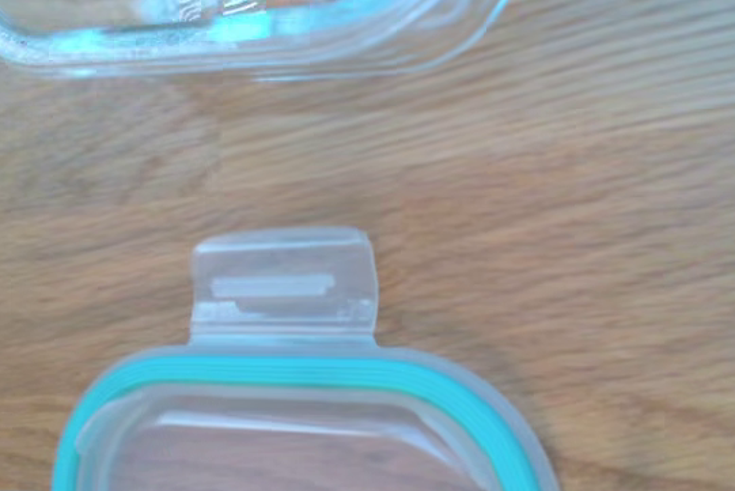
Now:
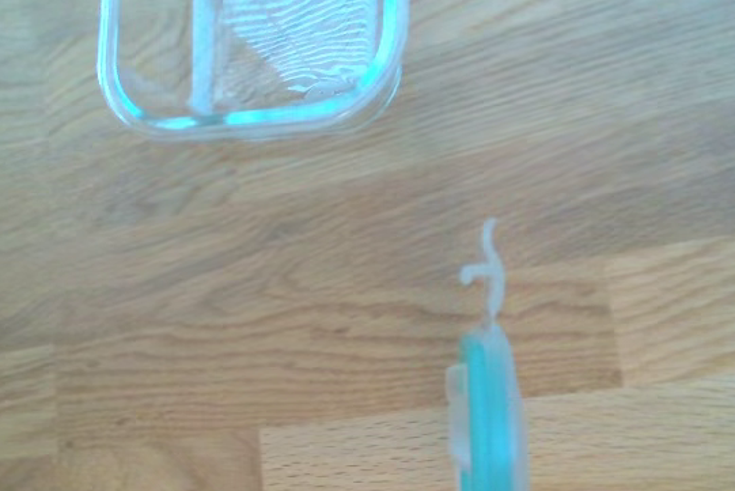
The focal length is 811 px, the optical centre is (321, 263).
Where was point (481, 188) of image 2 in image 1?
[688, 203]
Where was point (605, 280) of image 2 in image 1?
out of view
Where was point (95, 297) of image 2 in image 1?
out of view
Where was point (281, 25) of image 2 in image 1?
out of view
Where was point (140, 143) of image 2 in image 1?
[78, 77]
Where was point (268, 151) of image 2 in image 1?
[274, 102]
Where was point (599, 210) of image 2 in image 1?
out of view
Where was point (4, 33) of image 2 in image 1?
out of view
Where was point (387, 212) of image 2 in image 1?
[482, 236]
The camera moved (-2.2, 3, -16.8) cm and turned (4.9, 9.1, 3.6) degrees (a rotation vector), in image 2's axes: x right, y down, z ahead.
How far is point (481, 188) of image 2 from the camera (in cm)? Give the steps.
Match in image 1: (688, 203)
Lens distortion: small
Corrected for the turn = (688, 203) rotated by (-4.9, -9.1, -3.6) degrees = (539, 256)
Parallax in y = 256 - 188 = 68 px
Pixels from centre = 256 - 263 = -7 px
Depth = (focal length · move down - pixels from centre · move ahead) / parallax = (811 · 3 - (-7) · (-16.8)) / 68 = (2433 - 117.6) / 68 = 2315.4 / 68 = 34.1 cm
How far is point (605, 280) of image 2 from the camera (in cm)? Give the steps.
Match in image 1: out of view, so can't triangulate
Estimated depth ≈ 31.4 cm
